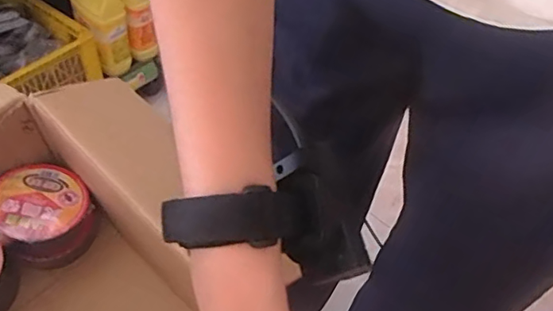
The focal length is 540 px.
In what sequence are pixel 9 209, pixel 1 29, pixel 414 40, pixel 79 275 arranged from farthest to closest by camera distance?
pixel 1 29 > pixel 79 275 > pixel 9 209 > pixel 414 40

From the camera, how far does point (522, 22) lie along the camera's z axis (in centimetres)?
35.9

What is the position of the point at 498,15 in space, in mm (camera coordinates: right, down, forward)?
(142, -90, 365)

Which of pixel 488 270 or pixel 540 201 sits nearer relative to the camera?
pixel 540 201

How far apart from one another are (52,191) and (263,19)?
1.127ft

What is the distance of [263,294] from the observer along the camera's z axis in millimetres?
232

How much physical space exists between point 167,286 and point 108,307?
7.1cm

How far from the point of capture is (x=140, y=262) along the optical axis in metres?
0.584

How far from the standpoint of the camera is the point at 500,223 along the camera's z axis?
0.467 m

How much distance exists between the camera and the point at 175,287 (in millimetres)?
604

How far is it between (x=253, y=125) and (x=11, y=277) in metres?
0.363

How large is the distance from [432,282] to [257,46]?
34.2 cm

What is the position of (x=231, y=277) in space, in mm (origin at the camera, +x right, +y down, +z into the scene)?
(-20, 54, 232)

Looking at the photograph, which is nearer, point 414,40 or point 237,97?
point 237,97

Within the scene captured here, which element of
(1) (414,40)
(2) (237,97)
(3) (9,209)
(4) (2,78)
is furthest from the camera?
(4) (2,78)

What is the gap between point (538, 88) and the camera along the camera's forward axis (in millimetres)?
398

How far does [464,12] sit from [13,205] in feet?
1.365

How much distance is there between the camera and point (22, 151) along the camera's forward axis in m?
0.522

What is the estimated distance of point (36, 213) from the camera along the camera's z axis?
489mm

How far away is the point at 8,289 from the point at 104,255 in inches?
4.04

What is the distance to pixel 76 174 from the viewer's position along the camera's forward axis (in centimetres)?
54.3

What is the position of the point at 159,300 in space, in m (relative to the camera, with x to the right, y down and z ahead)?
(-0.133, 0.163, 0.588)

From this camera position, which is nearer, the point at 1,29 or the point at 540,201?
the point at 540,201
